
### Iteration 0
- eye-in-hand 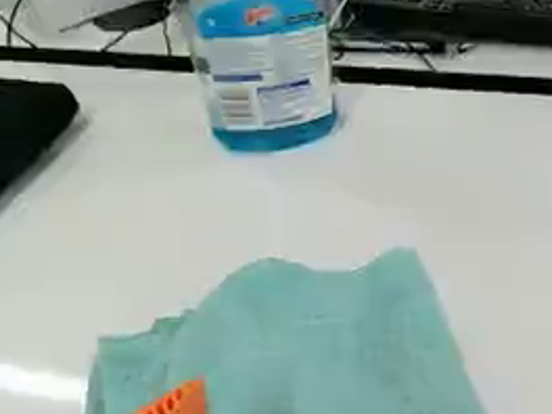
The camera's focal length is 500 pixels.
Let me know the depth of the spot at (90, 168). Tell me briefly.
About 471 millimeters from the camera.

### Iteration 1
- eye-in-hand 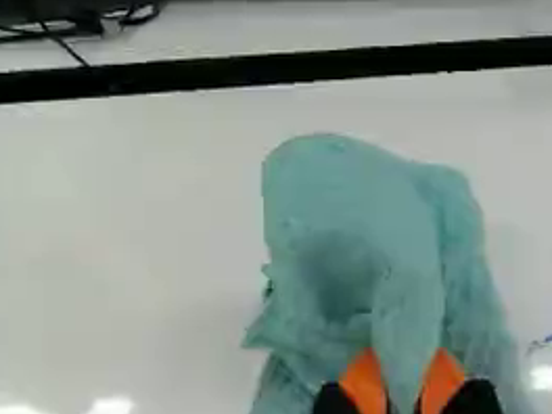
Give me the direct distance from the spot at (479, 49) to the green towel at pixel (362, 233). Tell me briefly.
Roughly 252 millimeters.
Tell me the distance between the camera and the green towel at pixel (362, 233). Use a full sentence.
The camera is 154 millimeters from the green towel at pixel (362, 233).
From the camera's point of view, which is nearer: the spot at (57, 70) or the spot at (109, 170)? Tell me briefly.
the spot at (109, 170)
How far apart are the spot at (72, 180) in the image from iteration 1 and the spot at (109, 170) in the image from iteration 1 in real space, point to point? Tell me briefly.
About 21 millimeters, straight-line.

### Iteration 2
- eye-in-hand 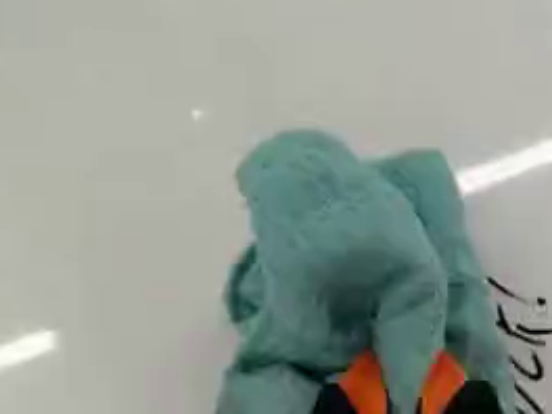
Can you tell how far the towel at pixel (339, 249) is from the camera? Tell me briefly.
Around 150 millimeters.
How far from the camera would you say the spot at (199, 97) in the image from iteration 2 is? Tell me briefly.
Maybe 288 millimeters.
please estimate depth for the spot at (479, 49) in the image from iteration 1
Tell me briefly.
Depth: 344 millimeters.
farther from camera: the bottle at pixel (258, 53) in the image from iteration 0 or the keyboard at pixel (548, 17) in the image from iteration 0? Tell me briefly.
I'd go with the keyboard.
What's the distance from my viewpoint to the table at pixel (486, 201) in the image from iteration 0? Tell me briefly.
It's roughly 359 millimeters from the lens.
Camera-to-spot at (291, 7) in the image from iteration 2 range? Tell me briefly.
Roughly 300 millimeters.
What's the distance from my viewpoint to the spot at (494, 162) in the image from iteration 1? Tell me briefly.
Close to 275 millimeters.
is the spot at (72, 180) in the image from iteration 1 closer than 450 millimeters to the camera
Yes.
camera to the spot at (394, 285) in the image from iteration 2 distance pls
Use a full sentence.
The spot at (394, 285) in the image from iteration 2 sits about 145 millimeters away.
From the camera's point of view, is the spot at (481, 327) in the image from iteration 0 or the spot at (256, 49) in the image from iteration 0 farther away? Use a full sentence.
The spot at (256, 49) in the image from iteration 0 sits farther back.
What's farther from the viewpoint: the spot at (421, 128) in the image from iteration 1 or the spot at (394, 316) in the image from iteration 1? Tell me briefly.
It's the spot at (421, 128) in the image from iteration 1.
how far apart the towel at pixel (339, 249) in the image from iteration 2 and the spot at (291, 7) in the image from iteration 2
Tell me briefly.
Somewhere around 193 millimeters.
